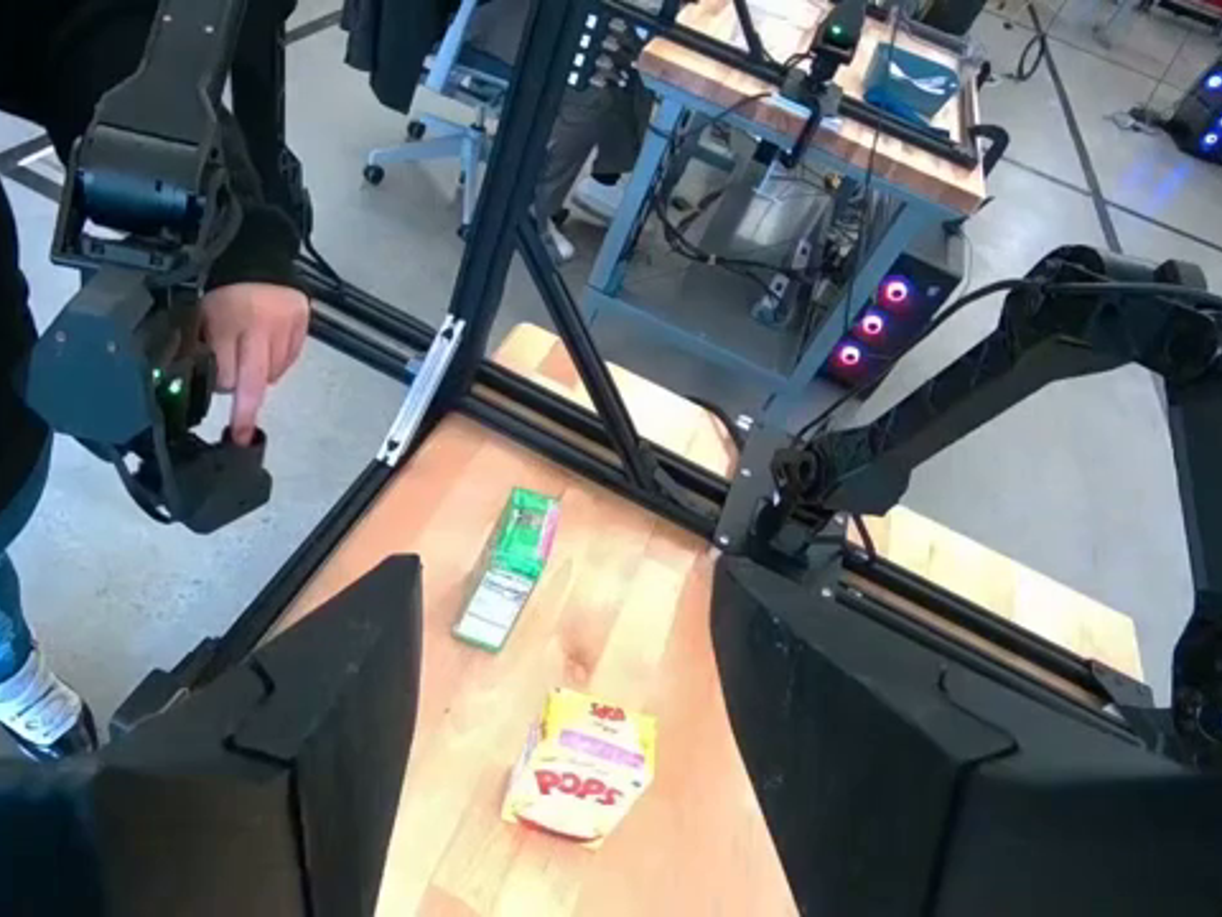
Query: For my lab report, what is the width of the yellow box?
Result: 0.077 m.
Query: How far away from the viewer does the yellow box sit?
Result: 0.511 m.
